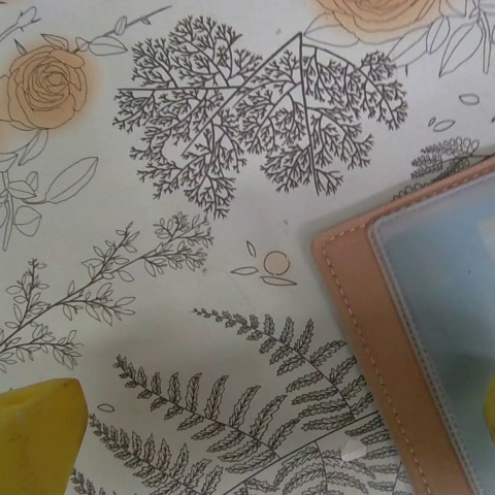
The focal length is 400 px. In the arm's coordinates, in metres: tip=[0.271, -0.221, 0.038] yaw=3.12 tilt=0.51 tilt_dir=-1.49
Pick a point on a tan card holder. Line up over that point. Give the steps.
Tan card holder: pixel (352, 272)
Where the gripper would land: (288, 370)
Gap right in the image ≈ 0.018 m
Gap up in the image ≈ 0.028 m
Image right, in the arm's axes = (cos(yaw), sin(yaw)) = (cos(3.12), sin(3.12)) = (-1.000, 0.022)
Image up, in the arm's axes = (-sin(yaw), cos(yaw)) = (-0.022, -1.000)
Move = gap right × image right + gap up × image up = 0.018 × (-1.000, 0.022) + 0.028 × (-0.022, -1.000) = (-0.019, -0.028) m
New position = tip + move = (0.271, -0.221) + (-0.019, -0.028) = (0.252, -0.249) m
Length of the move = √((-0.019)² + (-0.028)²) = 0.034 m
Lined up before moving (within 0.02 m)? 0.034 ≥ 0.02, so no
